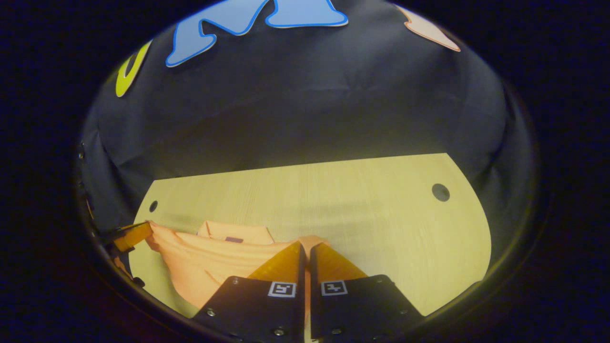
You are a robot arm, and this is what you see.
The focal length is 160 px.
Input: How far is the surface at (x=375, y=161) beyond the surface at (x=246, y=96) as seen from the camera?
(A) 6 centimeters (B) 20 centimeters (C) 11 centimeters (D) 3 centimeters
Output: C
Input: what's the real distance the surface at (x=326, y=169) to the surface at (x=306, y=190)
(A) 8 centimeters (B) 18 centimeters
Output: A
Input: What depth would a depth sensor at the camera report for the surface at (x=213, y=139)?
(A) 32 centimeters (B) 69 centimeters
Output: A
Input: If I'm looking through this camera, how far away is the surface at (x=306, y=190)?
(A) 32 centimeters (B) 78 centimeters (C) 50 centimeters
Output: A
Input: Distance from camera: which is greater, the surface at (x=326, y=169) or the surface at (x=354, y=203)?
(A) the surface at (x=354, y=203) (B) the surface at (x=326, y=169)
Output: B
